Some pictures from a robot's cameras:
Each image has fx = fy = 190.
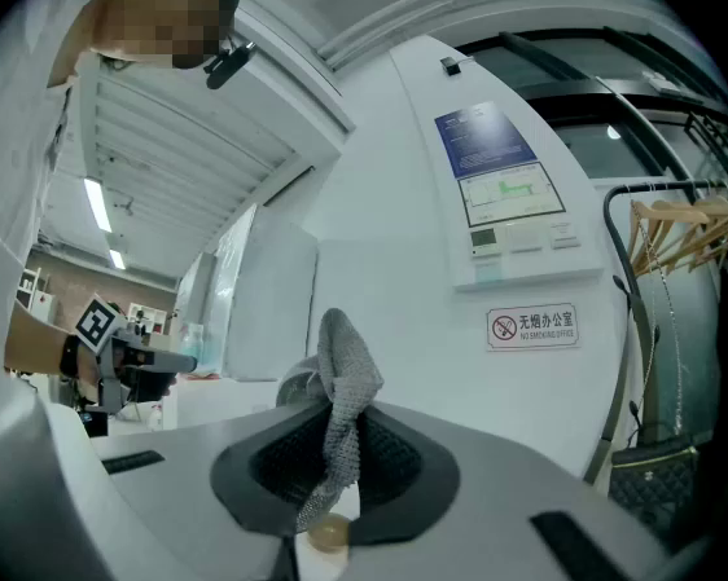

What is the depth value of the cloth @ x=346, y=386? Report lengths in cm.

9.4

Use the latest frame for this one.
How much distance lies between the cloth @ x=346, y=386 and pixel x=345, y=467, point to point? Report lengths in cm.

4.6

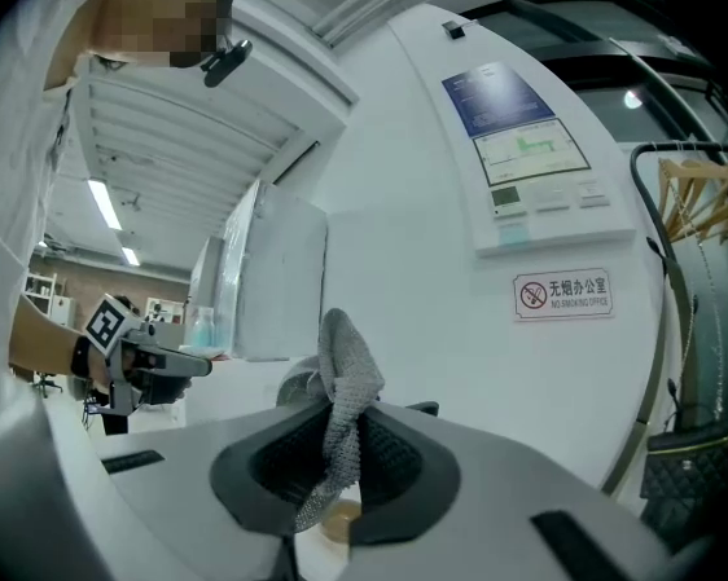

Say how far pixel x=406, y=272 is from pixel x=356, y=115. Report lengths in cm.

116.2

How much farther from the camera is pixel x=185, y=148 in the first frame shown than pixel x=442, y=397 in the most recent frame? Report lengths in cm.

56.5

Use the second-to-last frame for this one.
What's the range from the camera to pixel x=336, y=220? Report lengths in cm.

98.4

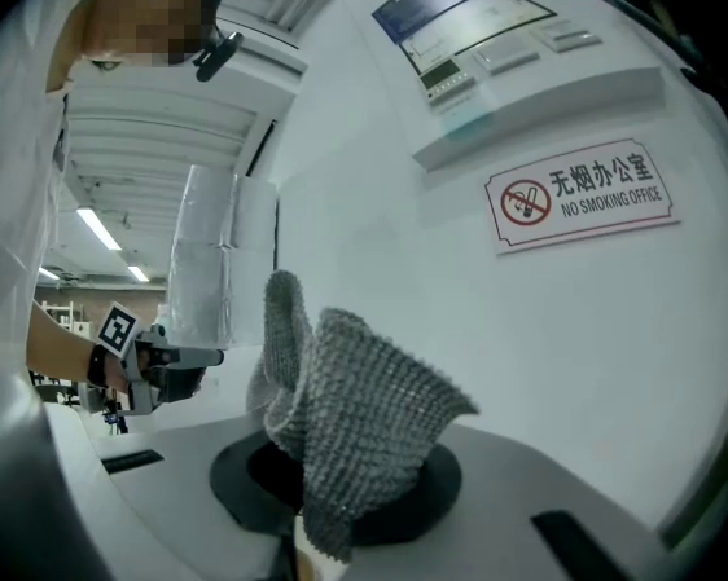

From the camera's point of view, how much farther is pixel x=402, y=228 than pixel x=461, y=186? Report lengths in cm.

7.4

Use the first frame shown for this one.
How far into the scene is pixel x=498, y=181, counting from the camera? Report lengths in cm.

53.6

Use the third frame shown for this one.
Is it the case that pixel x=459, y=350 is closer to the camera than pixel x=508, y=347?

No.

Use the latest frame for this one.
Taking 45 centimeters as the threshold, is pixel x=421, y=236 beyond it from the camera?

No.

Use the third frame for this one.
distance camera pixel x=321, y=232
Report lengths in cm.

51.9

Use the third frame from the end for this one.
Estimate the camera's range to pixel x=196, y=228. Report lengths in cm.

209.4

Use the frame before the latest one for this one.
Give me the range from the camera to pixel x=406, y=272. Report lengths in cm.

63.0

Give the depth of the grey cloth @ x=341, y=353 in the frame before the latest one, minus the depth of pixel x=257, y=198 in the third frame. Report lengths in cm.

-58.1

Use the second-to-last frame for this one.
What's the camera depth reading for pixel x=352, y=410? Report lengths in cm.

8.9

